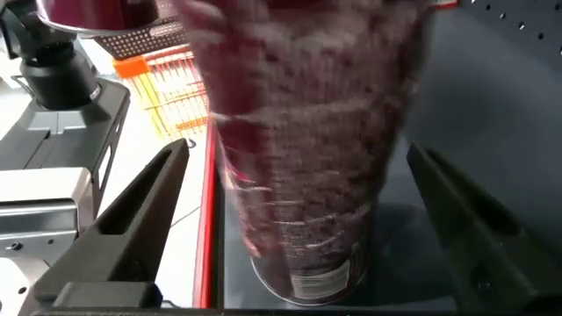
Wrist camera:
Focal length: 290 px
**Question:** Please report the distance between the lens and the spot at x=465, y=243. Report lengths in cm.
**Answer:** 8.6 cm.

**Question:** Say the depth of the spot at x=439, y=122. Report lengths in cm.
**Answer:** 23.8 cm.

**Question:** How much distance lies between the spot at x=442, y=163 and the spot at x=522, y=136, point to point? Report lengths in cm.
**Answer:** 17.1 cm.

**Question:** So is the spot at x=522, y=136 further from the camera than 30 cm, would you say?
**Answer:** No.

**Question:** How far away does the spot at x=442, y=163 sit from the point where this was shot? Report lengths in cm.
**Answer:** 10.4 cm.

